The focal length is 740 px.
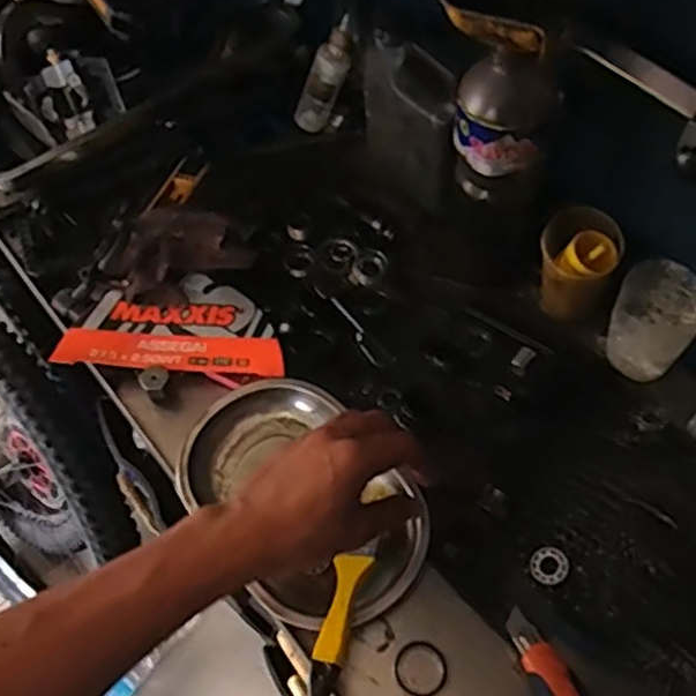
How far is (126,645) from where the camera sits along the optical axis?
405 mm

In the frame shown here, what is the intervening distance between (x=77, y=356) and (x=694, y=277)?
1.786 feet

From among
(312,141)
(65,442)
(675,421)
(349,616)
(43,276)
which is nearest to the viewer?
(349,616)

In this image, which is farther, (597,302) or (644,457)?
(597,302)

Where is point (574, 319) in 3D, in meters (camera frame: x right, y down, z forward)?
(0.213, -0.027, 0.702)

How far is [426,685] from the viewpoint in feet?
1.787

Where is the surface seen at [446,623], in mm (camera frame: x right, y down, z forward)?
(75, 212, 569)

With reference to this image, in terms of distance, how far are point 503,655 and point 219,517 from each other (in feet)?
0.824

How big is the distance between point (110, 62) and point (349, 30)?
253 mm

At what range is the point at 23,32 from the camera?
761 millimetres

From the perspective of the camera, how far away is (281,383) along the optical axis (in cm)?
65.5

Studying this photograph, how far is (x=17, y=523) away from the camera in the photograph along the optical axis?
143.6cm

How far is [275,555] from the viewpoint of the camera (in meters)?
0.445

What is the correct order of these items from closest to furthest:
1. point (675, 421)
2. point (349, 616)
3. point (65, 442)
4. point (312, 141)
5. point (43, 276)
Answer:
point (349, 616)
point (675, 421)
point (43, 276)
point (312, 141)
point (65, 442)

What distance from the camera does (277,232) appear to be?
79.2 centimetres

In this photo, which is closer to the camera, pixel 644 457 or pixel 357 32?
pixel 644 457

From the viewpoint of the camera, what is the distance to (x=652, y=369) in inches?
25.51

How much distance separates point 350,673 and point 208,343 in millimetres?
315

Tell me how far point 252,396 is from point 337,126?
1.182ft

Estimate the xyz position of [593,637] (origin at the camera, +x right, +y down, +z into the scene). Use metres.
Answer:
(0.178, 0.210, 0.538)

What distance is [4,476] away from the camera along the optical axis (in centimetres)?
121.1

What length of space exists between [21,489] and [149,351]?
29.61 inches

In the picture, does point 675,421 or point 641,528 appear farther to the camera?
point 675,421
